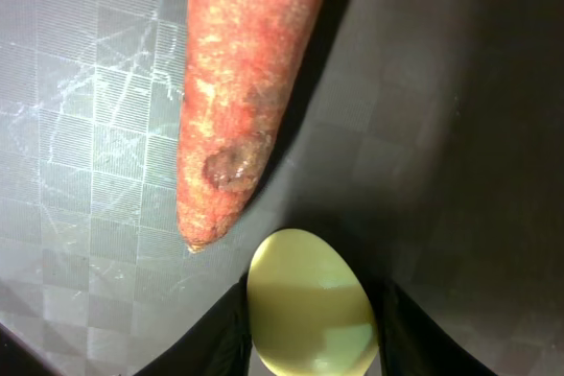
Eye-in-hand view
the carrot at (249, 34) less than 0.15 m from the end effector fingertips yep
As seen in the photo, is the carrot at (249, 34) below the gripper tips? nope
